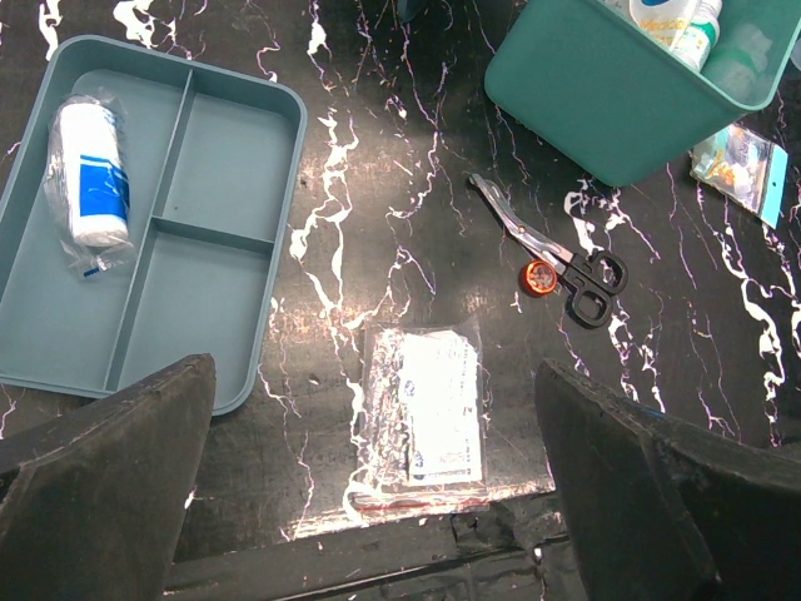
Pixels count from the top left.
what side of the gripper is the blue-teal divided plastic tray at (60, 332) on, horizontally speaking, in this image?
(A) left
(B) right
-> A
Is it more than 0.39 m in a straight line from the gripper's fingertips to the white bandage roll?
(A) No
(B) Yes
-> A
Which direction in the image, down or up, should the white bandage roll be moved toward the blue-teal divided plastic tray at (60, 332)?
(A) up
(B) down
-> B
